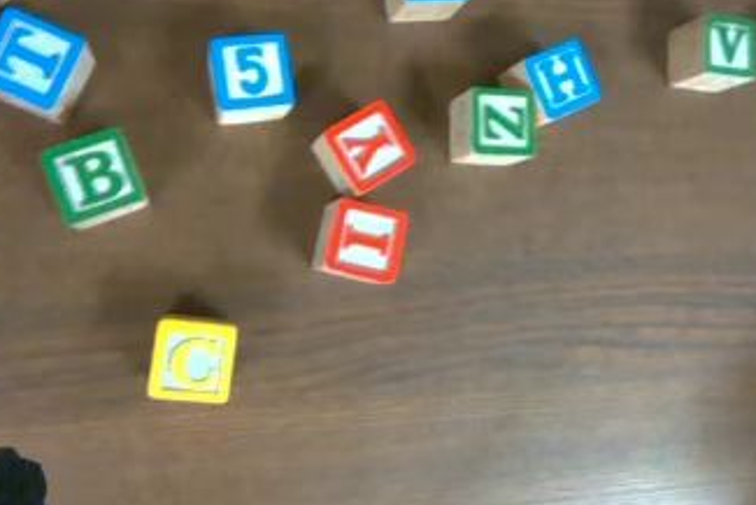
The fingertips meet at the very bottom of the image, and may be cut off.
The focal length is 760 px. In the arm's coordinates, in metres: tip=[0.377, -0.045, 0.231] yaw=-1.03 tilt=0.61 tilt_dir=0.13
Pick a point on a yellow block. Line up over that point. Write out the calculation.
Yellow block: pixel (194, 343)
Spot straight below the gripper: (264, 348)
Error right in the picture ≈ -0.030 m
Error up in the picture ≈ 0.005 m
Picture right, in the arm's axes = (cos(yaw), sin(yaw)) = (cos(-1.03), sin(-1.03)) = (0.515, -0.857)
Picture up, in the arm's axes = (-sin(yaw), cos(yaw)) = (0.857, 0.515)
Move = error right × picture right + error up × picture up = -0.030 × (0.515, -0.857) + 0.005 × (0.857, 0.515) = (-0.011, 0.028) m
Target = tip + move = (0.377, -0.045) + (-0.011, 0.028) = (0.366, -0.017) m
Length of the move = √((-0.011)² + 0.028²) = 0.030 m
Lined up before the move (within 0.02 m)? 0.030 ≥ 0.02, so no
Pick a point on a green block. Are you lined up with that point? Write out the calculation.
Green block: pixel (91, 168)
Spot straight below the gripper: (264, 348)
Error right in the picture ≈ -0.069 m
Error up in the picture ≈ 0.070 m
Picture right, in the arm's axes = (cos(yaw), sin(yaw)) = (cos(-1.03), sin(-1.03)) = (0.515, -0.857)
Picture up, in the arm's axes = (-sin(yaw), cos(yaw)) = (0.857, 0.515)
Move = error right × picture right + error up × picture up = -0.069 × (0.515, -0.857) + 0.070 × (0.857, 0.515) = (0.024, 0.095) m
Target = tip + move = (0.377, -0.045) + (0.024, 0.095) = (0.401, 0.050) m
Length of the move = √(0.024² + 0.095²) = 0.098 m
Lined up (within 0.02 m)? 0.098 ≥ 0.02, so no
